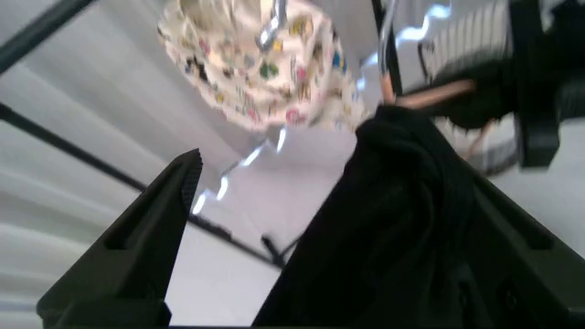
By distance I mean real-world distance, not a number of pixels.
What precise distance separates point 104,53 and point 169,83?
0.854 ft

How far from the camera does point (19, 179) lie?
1.157 meters

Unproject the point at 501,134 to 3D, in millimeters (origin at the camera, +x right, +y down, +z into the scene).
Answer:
(597, -93, 842)

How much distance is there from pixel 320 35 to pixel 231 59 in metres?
0.190

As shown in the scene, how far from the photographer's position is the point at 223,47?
60.5 cm

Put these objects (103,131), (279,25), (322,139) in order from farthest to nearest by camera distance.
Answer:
1. (322,139)
2. (103,131)
3. (279,25)

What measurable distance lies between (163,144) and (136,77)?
35.0cm

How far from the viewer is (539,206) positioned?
3.477 ft

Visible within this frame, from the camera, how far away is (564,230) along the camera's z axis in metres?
0.994

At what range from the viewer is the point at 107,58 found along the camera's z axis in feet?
3.476

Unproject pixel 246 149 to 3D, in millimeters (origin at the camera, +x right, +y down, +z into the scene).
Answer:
(-259, -103, 1719)

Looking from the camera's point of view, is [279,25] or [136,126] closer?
[279,25]

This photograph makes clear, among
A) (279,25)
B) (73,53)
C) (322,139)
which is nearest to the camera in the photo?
(279,25)

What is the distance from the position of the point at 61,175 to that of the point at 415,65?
1724 mm

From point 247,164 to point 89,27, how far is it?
948 mm

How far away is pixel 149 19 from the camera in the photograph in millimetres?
1052

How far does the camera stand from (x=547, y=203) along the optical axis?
41.51 inches

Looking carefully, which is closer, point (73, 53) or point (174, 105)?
point (73, 53)

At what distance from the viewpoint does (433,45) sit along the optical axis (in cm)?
102.0

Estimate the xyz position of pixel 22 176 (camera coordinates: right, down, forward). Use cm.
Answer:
(-105.6, 3.6, 115.4)

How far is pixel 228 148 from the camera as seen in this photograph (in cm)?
164.9

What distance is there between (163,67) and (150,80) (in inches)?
3.00

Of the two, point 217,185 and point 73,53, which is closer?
point 73,53
